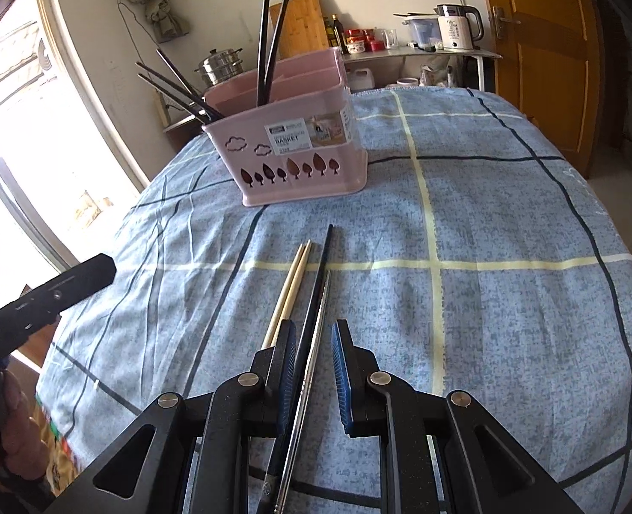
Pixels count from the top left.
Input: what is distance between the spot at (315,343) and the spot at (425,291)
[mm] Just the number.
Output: 81
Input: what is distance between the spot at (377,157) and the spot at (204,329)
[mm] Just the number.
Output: 260
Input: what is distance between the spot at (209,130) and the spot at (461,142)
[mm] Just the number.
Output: 295
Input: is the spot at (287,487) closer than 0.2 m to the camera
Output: Yes.
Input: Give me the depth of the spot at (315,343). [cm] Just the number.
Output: 16
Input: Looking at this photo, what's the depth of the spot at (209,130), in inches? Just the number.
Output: 9
